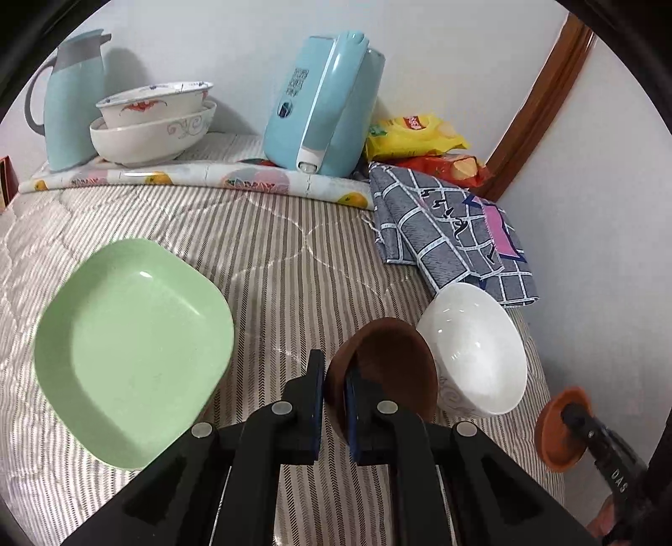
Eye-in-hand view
1. Is point (139,433) nearer than 2 inches to the camera or not?
no
2. Guess how far point (467,118) is from the lens.
15.6 inches
3. distance camera point (463,284)
8.4 inches
4. how about point (179,110), is it farther than 4 inches from the camera
yes
